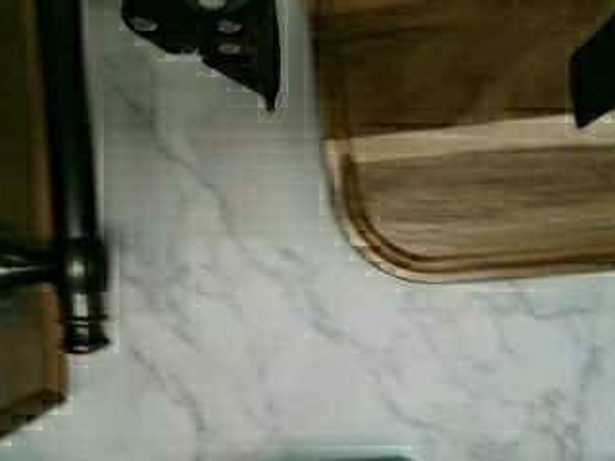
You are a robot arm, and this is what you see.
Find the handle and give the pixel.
70,145

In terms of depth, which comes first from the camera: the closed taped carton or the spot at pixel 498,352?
I'd need a view that shows the closed taped carton, and this one doesn't.

